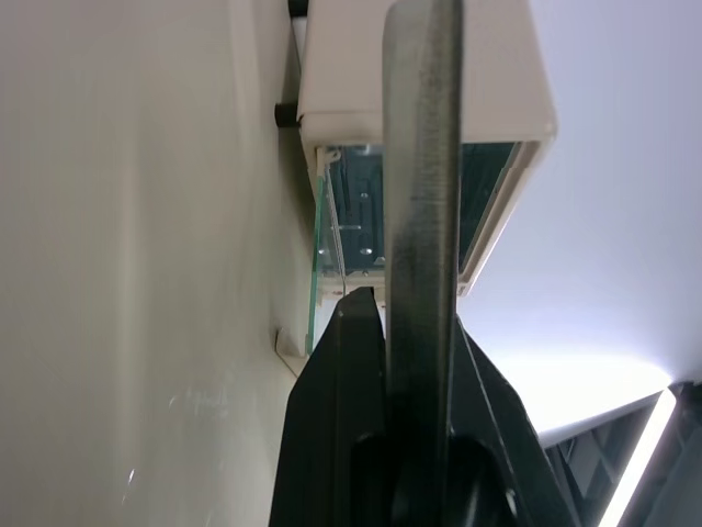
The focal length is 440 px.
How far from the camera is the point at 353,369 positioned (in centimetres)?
6.6

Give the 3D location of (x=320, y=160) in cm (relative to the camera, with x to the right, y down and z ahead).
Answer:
(-2.3, -8.0, 33.4)

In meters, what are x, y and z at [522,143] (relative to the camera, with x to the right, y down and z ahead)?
(0.136, -0.097, 0.341)

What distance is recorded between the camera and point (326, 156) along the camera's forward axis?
335 millimetres

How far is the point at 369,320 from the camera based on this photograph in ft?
0.248

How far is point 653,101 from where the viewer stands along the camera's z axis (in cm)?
77.3

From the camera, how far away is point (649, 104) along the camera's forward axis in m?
0.775

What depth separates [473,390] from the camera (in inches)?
2.57

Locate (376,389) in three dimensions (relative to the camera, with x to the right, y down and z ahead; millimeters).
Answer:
(4, 18, 63)

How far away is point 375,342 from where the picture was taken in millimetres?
70

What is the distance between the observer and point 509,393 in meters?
0.067

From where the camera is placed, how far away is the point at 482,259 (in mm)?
559
